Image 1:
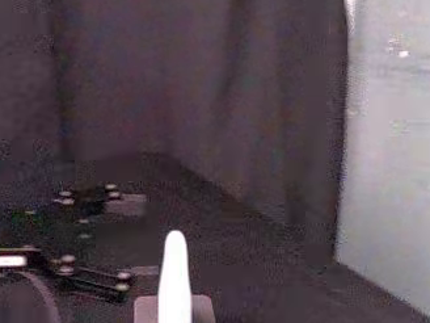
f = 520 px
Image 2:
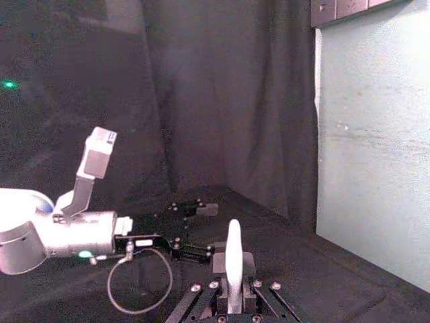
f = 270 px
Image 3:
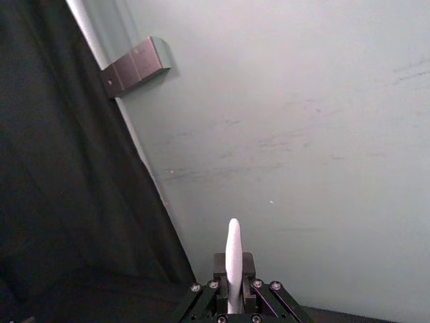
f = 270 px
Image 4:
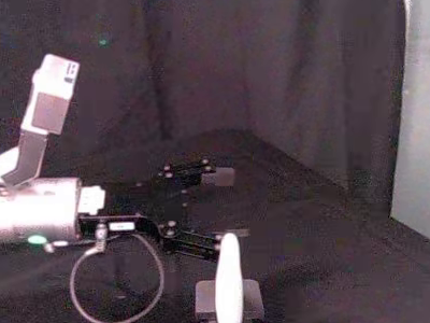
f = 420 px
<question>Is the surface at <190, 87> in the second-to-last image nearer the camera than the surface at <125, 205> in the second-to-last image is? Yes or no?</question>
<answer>Yes</answer>
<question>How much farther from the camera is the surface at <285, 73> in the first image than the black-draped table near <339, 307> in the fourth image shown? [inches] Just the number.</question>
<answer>19.1</answer>
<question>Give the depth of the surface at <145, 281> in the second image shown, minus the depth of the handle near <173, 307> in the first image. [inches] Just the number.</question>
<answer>11.5</answer>
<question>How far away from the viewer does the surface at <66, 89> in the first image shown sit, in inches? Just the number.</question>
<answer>32.8</answer>
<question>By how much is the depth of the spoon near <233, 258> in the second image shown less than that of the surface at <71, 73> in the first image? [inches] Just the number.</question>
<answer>26.9</answer>
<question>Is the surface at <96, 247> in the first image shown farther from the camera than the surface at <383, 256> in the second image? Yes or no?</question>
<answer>No</answer>
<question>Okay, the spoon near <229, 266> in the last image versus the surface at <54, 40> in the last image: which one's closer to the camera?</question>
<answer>spoon near <229, 266> in the last image</answer>
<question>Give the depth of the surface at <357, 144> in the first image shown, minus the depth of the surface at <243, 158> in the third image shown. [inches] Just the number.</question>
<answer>8.5</answer>
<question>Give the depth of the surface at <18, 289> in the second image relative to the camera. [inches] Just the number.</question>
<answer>17.0</answer>
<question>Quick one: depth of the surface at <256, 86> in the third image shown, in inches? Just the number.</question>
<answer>25.3</answer>
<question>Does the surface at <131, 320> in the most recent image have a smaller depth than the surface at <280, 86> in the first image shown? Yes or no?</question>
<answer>Yes</answer>
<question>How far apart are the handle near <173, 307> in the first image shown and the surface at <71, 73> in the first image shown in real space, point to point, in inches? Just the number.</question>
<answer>29.2</answer>
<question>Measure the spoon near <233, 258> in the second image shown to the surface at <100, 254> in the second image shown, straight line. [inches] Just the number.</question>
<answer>10.9</answer>
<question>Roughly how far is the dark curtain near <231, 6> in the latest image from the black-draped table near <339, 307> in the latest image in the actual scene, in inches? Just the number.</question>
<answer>23.0</answer>
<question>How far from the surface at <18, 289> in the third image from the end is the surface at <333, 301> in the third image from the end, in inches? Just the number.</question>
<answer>19.6</answer>
